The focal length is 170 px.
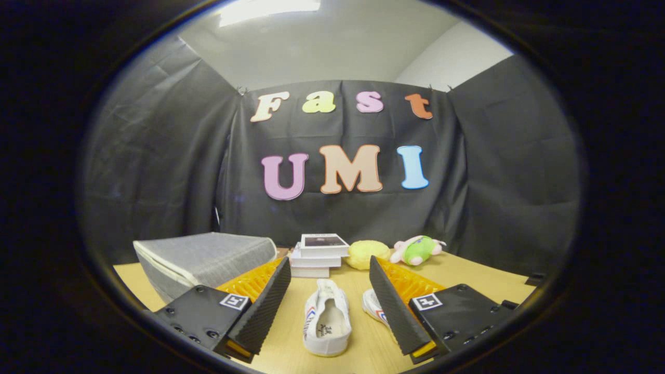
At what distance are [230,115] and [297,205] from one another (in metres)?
0.977

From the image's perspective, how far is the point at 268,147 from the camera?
1.023 m

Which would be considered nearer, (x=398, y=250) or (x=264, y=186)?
(x=398, y=250)

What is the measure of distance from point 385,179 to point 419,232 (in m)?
0.433

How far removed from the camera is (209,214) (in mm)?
914

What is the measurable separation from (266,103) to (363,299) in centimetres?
142.9

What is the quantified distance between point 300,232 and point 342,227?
0.833ft

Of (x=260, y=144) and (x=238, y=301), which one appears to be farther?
(x=260, y=144)

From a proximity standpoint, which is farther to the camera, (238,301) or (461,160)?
(461,160)

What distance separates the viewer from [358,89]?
3.426 feet

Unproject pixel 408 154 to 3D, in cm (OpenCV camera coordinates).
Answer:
(46.4, -29.2, 99.4)

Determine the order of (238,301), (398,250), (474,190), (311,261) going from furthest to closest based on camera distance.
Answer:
(474,190) → (398,250) → (311,261) → (238,301)

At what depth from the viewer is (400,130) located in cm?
101.1

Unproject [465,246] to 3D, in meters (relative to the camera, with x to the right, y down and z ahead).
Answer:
(0.920, 0.431, 0.898)

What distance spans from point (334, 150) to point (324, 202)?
0.367 metres

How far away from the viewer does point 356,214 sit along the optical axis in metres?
0.989

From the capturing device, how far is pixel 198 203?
2.724 feet

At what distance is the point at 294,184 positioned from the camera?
1.003 meters

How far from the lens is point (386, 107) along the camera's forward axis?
102.5 cm

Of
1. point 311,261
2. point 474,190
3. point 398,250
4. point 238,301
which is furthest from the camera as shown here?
point 474,190

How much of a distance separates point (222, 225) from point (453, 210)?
1.576 metres

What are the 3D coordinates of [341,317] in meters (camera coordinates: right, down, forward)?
(0.010, 0.295, 0.262)

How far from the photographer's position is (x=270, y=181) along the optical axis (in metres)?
1.010
